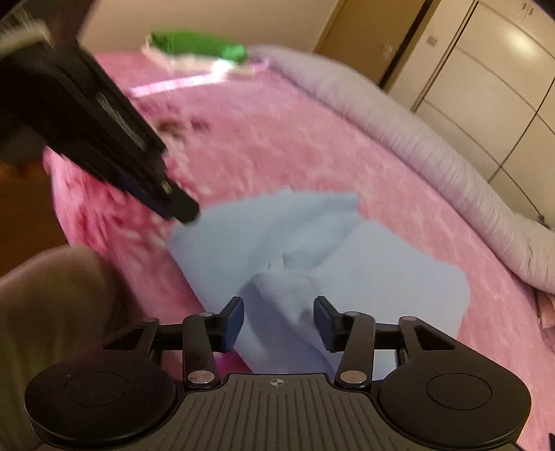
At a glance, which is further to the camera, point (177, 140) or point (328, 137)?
point (328, 137)

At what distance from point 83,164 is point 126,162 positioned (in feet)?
0.135

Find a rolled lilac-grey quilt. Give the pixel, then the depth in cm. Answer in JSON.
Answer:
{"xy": [416, 139], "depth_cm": 73.1}

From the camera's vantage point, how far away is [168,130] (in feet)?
1.064

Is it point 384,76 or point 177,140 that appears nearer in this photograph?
point 177,140

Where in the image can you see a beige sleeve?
(52, 295)

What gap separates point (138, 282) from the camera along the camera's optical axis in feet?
0.650

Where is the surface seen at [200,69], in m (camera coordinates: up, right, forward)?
(0.462, -0.199, 0.580)

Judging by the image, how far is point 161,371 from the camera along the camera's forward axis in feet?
0.179

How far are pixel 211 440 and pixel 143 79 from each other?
617mm

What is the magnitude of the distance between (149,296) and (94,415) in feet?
0.568

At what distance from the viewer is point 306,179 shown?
1.298 ft

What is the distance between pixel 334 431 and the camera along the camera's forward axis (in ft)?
0.127

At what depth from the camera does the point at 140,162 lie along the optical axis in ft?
0.498

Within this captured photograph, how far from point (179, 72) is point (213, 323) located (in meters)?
0.681

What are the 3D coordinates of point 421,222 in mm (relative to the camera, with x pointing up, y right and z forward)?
(29, 335, 499)

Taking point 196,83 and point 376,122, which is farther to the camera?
point 376,122

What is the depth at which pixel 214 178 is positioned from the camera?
11.68 inches

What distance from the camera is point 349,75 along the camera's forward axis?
89.7cm
